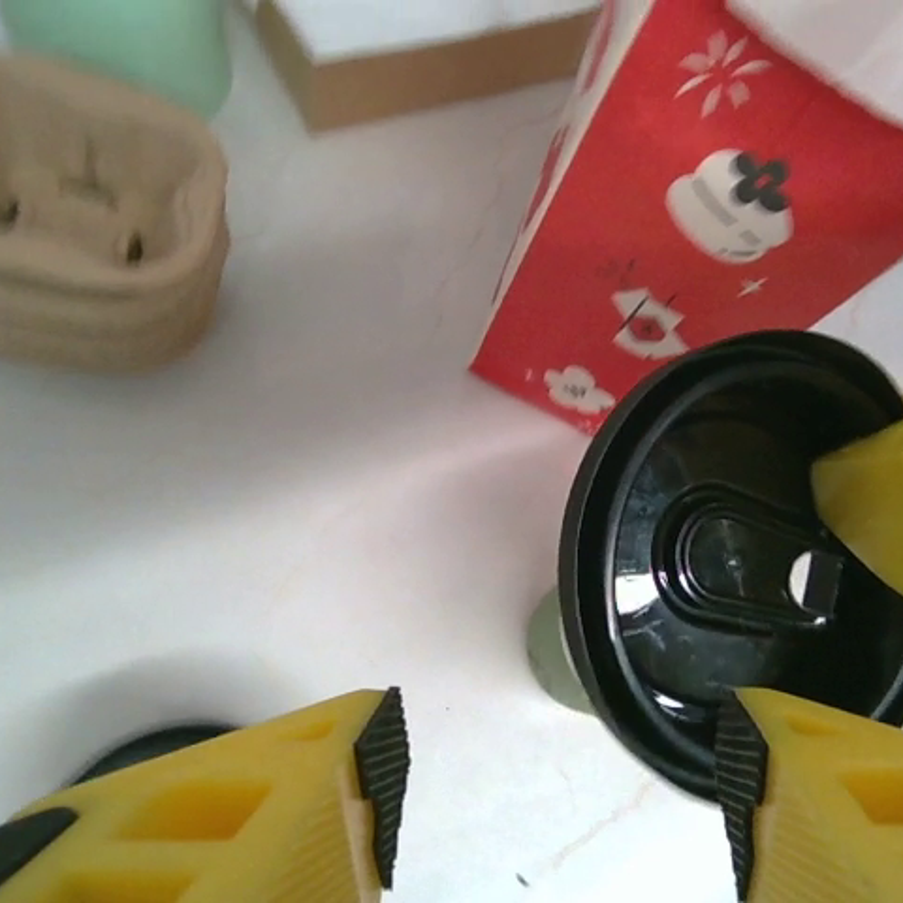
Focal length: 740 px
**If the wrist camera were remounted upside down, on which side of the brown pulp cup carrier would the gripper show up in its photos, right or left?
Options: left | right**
left

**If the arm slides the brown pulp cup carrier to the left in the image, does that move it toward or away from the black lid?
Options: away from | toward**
away from

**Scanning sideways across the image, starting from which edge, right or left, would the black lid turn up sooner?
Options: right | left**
right

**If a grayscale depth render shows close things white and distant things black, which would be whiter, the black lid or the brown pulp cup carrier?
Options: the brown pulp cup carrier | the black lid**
the black lid

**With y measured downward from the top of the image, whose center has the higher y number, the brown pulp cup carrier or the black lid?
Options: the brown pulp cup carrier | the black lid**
the black lid

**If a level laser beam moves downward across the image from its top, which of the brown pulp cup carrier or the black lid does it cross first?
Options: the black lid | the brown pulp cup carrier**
the brown pulp cup carrier

